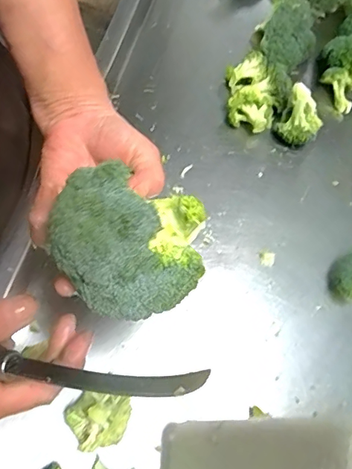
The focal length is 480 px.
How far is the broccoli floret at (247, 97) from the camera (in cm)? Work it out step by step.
Opposite edges: (252, 51), (253, 134)
True size ~ 9.0 cm
Size in the image = sqrt((253 - 252)**2 + (134 - 51)**2) = 83 px
Distance from the camera = focal length * true size / size in the image = 480 * 9.0 / 83 = 52.0 cm
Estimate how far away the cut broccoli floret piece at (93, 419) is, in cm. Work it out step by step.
Opposite edges: (63, 415), (130, 415)
True size ~ 5.2 cm
Size in the image = 130 - 63 = 67 px
Distance from the camera = focal length * true size / size in the image = 480 * 5.2 / 67 = 37.3 cm
